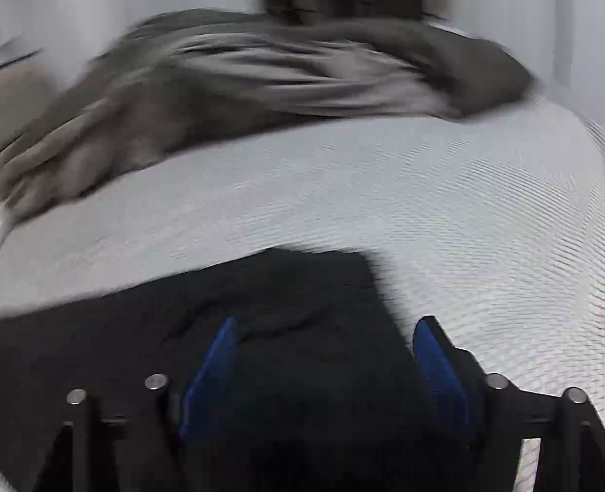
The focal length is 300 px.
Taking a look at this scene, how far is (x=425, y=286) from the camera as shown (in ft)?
0.832

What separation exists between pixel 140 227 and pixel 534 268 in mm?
525

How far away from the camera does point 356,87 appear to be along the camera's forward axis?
58.3 centimetres

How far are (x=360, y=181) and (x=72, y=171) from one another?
2.469ft

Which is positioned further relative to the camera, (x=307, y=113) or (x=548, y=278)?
(x=307, y=113)

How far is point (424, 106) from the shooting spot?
0.582m

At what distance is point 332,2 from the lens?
9.107 ft

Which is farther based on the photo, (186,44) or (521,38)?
(521,38)

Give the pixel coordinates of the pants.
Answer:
(292,299)

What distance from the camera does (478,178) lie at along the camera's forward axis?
34.5 centimetres

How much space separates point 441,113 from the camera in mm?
566

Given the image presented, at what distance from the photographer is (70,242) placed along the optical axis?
469mm

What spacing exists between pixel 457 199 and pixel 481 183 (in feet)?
0.177

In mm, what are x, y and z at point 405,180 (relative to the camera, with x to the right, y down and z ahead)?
(133, -85, 370)

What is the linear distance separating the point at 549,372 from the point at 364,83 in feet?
2.049

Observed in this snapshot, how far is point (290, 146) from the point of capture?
501 mm

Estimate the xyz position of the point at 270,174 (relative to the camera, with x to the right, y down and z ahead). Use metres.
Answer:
(-0.049, -0.107, 0.448)
